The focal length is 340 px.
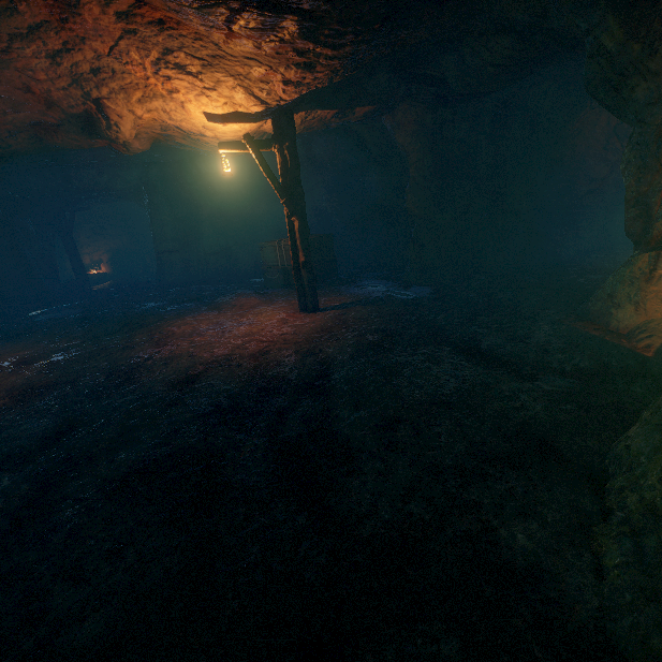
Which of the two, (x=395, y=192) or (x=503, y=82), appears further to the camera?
(x=395, y=192)

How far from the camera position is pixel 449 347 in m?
5.96

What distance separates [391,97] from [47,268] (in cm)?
1727

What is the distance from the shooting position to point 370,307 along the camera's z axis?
898cm

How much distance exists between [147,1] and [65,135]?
5308 mm

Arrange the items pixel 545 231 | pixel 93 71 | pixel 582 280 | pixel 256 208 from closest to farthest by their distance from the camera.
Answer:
pixel 93 71 < pixel 582 280 < pixel 545 231 < pixel 256 208

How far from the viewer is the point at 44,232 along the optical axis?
16.4 m

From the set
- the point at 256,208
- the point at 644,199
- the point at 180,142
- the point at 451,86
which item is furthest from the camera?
the point at 256,208

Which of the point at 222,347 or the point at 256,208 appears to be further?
the point at 256,208

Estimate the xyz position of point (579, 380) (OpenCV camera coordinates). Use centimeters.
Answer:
(331, 66, 454)

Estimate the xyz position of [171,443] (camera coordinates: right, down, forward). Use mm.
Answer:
(-1925, 1362, 4139)

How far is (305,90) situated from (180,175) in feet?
30.9

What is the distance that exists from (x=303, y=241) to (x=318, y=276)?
3687 mm

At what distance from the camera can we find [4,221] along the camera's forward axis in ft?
44.9

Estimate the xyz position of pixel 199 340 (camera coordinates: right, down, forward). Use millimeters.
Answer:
(-3023, 227, 7893)

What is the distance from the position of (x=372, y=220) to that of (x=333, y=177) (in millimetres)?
2659

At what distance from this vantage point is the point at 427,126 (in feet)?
29.9

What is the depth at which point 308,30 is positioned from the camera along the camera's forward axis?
4.45m

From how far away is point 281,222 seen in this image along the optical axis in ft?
53.9

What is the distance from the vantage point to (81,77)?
6207mm

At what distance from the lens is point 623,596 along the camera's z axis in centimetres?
200

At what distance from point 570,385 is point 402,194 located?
31.8 feet

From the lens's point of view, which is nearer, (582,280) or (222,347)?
(222,347)
